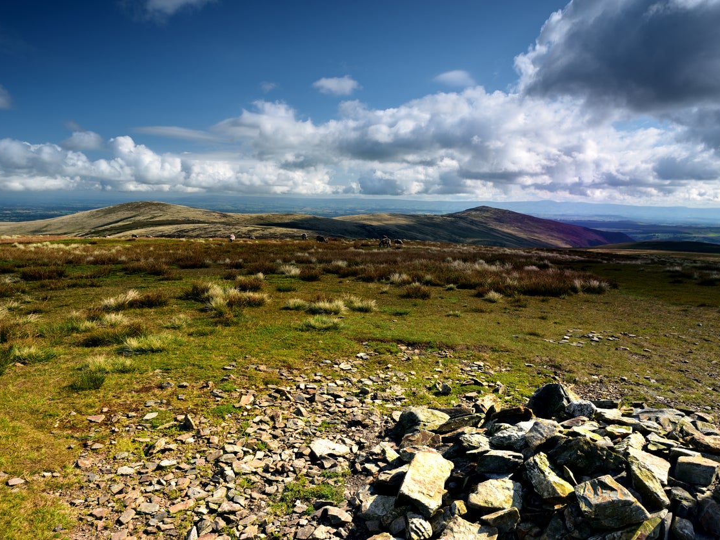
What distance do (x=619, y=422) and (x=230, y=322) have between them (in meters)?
10.4

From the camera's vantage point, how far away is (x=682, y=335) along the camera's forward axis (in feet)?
41.3

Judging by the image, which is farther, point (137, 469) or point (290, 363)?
point (290, 363)

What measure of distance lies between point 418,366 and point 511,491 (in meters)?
4.95

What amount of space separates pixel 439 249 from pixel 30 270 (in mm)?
41611

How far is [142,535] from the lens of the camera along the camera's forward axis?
3.86 metres

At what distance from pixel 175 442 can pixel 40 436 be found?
77.4 inches

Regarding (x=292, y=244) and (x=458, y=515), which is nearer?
(x=458, y=515)

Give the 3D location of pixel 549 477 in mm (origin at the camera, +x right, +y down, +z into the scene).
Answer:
(2252, 2468, 4117)

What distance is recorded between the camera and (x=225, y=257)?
96.2ft

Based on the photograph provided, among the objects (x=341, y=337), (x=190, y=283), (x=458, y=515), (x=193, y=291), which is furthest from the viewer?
(x=190, y=283)

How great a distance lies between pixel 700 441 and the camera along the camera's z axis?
15.7 feet

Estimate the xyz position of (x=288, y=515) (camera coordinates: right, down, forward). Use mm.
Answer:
(-886, 3031, 4267)

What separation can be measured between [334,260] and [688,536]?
25.9 m

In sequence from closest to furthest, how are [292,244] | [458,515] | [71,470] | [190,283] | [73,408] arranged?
[458,515]
[71,470]
[73,408]
[190,283]
[292,244]

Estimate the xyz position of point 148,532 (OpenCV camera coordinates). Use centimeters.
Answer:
(-238, 297, 390)

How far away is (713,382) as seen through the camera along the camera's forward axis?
842 cm

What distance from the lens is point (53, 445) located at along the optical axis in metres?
5.12

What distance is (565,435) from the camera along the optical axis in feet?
16.2

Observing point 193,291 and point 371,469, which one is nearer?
point 371,469

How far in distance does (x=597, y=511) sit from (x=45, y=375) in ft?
31.7

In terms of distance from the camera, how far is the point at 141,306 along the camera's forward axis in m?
13.2

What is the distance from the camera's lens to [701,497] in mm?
3895
